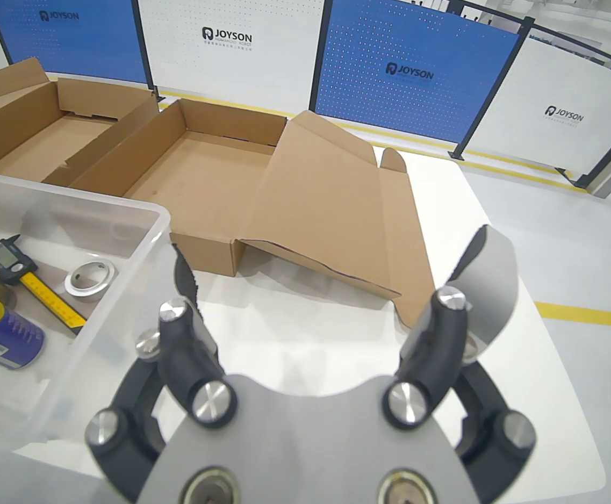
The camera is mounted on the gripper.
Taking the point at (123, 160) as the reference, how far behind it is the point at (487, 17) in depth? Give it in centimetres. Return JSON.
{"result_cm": 126.7}

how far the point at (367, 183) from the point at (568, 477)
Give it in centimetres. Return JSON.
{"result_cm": 43.9}

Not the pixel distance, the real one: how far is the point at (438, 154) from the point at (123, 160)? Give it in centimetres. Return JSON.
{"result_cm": 252.5}

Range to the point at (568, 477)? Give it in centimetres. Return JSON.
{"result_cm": 22.6}

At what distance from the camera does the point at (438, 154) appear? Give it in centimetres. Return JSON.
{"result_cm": 224.6}

